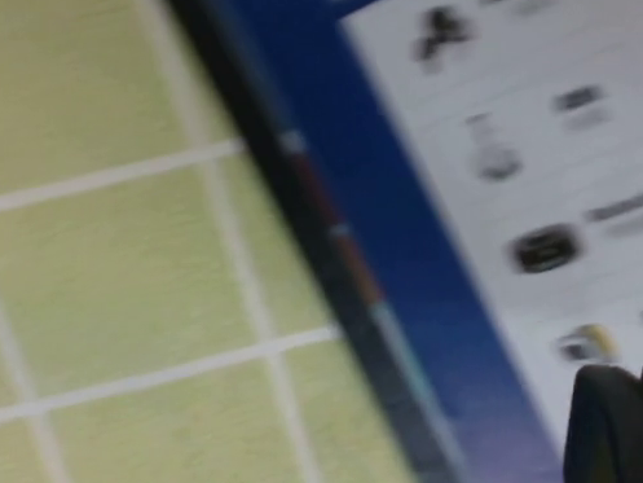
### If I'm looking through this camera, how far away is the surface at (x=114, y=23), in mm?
164 mm.

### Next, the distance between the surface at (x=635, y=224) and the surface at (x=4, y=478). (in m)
0.15 m.

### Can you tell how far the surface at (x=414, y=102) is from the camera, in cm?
17 cm.

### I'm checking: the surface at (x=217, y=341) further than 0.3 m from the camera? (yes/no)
No.

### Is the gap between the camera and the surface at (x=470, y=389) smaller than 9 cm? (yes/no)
No.

